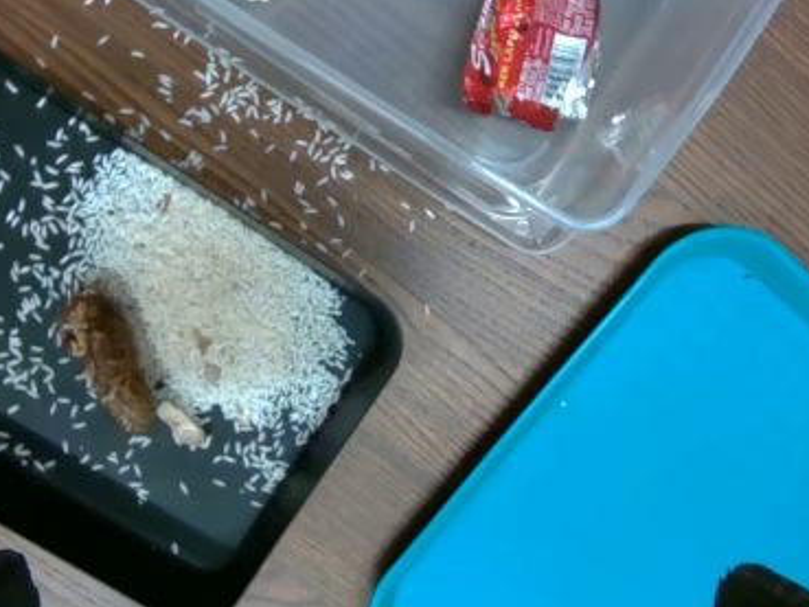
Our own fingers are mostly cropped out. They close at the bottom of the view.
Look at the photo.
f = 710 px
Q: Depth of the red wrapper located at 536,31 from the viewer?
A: 321mm.
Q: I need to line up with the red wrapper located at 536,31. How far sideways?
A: 70mm right.
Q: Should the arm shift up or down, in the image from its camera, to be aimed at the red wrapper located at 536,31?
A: Up.
